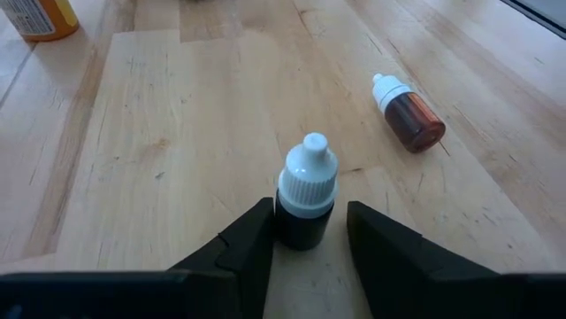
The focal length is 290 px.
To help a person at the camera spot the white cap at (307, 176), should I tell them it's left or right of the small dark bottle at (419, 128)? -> left
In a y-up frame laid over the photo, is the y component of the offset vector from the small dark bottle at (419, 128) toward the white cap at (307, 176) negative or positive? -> negative
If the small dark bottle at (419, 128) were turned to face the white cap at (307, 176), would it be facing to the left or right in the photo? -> left
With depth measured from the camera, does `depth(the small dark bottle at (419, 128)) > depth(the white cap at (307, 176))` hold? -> yes
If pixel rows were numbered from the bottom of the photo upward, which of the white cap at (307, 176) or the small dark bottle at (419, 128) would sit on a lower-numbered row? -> the white cap
